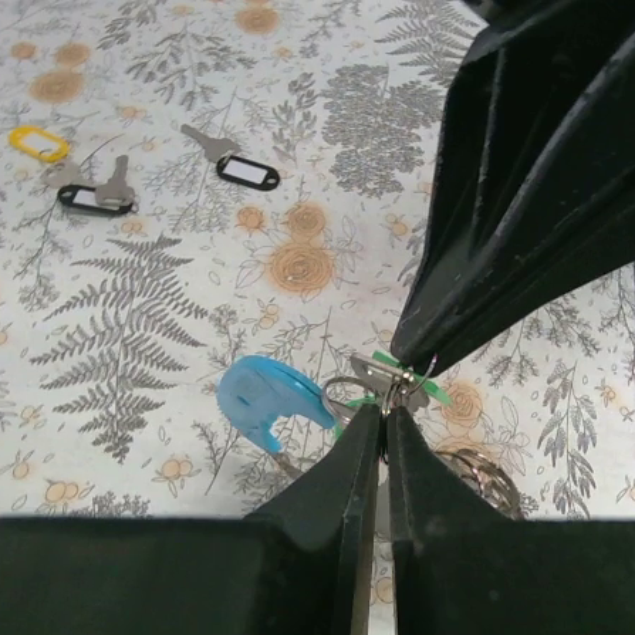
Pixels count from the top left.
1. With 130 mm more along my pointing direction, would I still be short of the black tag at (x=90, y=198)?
Yes.
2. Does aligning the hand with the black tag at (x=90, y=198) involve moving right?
No.
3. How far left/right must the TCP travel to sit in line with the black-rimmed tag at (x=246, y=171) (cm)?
10.4 cm to the left.
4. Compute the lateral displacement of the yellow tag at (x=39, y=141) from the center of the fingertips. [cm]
Around 25.8 cm to the left.
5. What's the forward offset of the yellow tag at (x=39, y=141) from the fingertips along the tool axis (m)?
0.293 m from the fingertips.
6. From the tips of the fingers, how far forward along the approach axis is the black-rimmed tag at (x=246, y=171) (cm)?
About 27.8 cm along the axis.
